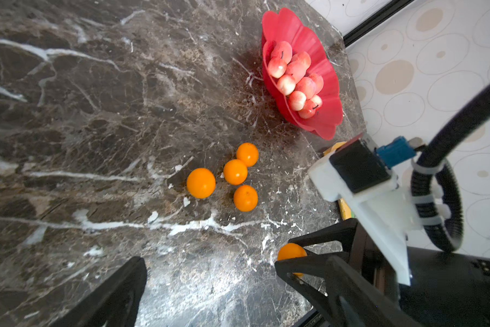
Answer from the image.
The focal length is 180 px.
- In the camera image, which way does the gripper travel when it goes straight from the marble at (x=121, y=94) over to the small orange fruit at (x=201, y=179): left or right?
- Right.
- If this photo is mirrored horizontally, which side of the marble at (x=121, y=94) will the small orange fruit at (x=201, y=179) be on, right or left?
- Left.
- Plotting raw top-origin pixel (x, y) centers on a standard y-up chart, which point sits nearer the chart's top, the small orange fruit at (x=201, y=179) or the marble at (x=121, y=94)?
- The small orange fruit.
